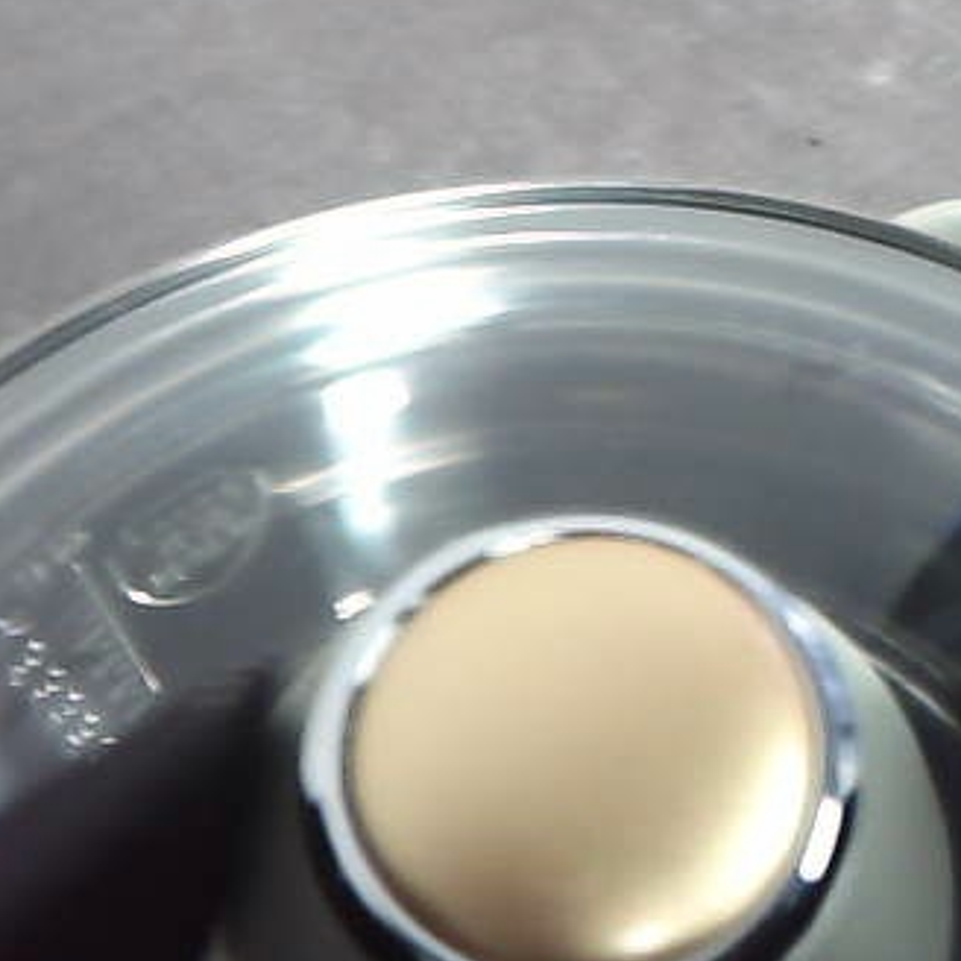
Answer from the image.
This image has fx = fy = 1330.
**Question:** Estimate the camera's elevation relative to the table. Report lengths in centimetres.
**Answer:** Around 30.1 cm

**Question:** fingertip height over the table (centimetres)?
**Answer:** Around 17.6 cm

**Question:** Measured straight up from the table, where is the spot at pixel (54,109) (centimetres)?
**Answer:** Around 0.0 cm

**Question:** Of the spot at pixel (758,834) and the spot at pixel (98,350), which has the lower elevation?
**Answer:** The spot at pixel (98,350)

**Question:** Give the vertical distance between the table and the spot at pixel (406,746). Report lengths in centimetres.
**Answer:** Around 19.1 cm

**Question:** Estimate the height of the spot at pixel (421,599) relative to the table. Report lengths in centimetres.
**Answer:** Around 18.9 cm

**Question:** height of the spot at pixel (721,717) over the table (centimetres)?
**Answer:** Around 19.1 cm

